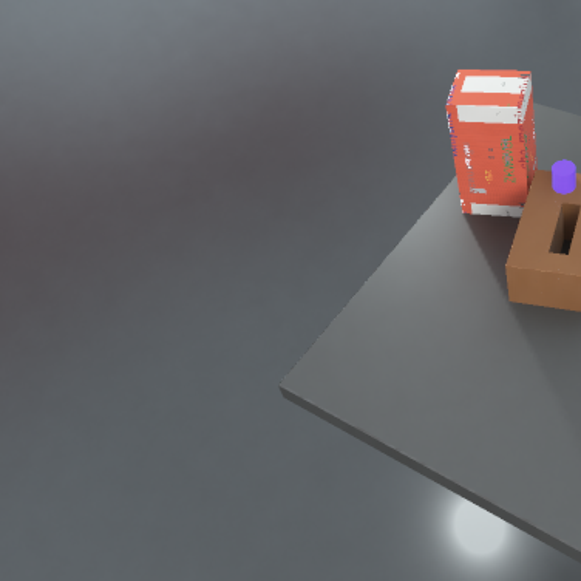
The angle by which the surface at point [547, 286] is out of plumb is 0°.
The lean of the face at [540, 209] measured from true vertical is 90°.
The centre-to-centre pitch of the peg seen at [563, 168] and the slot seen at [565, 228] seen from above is 6.8 cm.
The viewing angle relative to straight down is 43°.
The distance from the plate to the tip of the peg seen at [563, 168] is 2.8 cm.
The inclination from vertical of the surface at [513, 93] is 90°.
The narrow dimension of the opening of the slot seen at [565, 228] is 2.2 cm.
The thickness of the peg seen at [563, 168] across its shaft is 2.7 cm.
